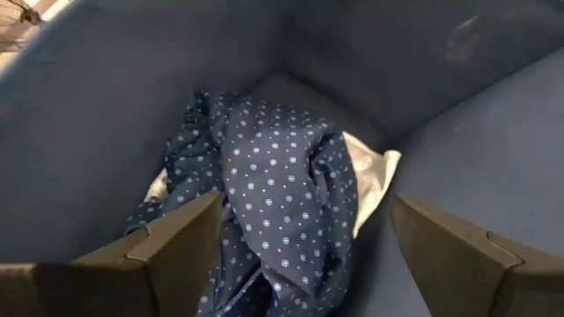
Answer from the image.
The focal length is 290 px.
What's the depth of the navy dotted cloth at (282, 186) in this frame, in millimeters? Roughly is fine. -> Somewhere near 207 millimetres.
Where does the navy dotted cloth at (282, 186) sit, left or right, with respect to the gripper? -> For the navy dotted cloth at (282, 186), it's left.
Distance the end effector must still advance to draw even with the pale cloth at (374, 172), in millimeters? Roughly is fine. -> Approx. 243 millimetres.
Can you confirm the pale cloth at (374, 172) lies to the right of the end effector? -> yes
